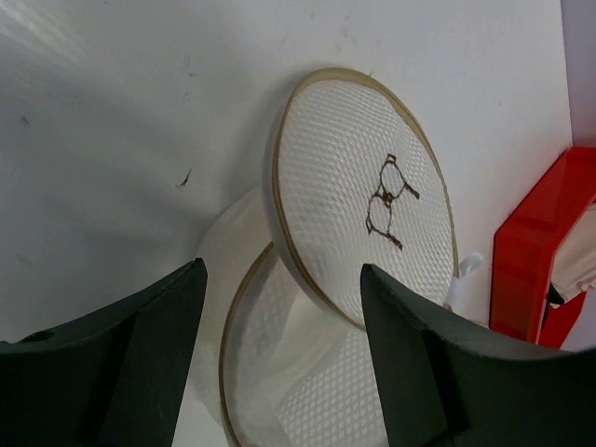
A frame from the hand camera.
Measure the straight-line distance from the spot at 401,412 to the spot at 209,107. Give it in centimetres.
15.8 cm
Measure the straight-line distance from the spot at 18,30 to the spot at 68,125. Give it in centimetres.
3.5 cm
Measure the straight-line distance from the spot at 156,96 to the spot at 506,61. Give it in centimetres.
36.5 cm
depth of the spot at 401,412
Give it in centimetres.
9.3 cm
